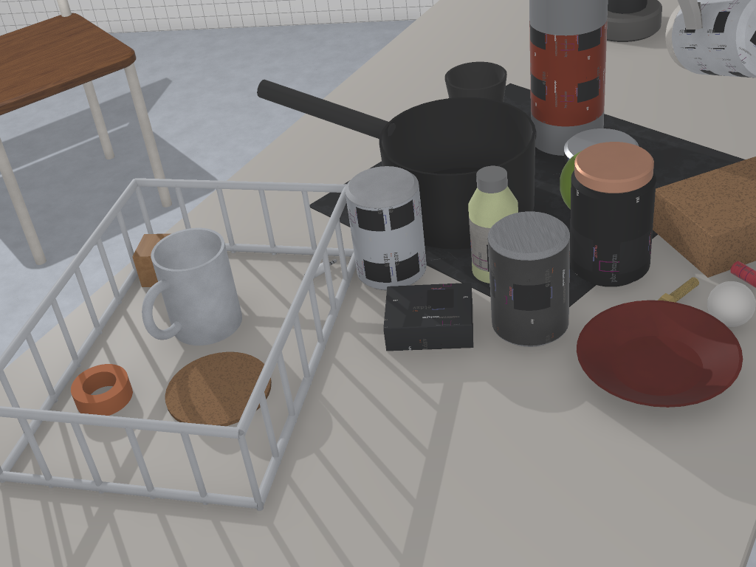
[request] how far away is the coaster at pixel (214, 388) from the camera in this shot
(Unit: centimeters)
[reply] 95.9
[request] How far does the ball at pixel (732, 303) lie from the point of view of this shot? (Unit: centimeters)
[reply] 93.0
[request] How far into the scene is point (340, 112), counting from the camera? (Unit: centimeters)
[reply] 115.7
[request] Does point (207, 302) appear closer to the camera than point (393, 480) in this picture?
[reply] Nope.
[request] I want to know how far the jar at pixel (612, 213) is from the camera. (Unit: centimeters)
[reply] 96.1
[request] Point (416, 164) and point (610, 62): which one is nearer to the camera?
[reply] point (416, 164)
